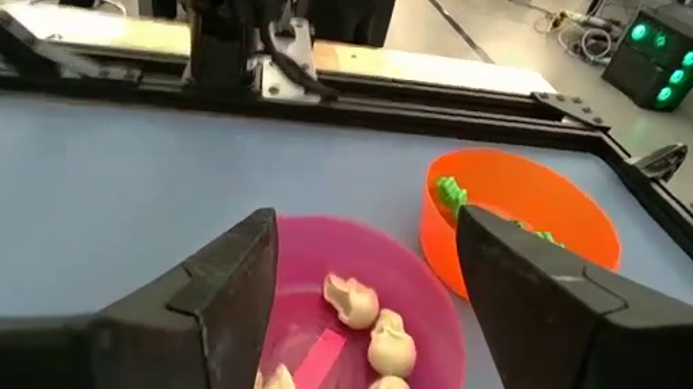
Compared with the jaws, the orange cup is off to the right.
The gripper's remaining advance to be level with the orange cup is 7.6 inches.
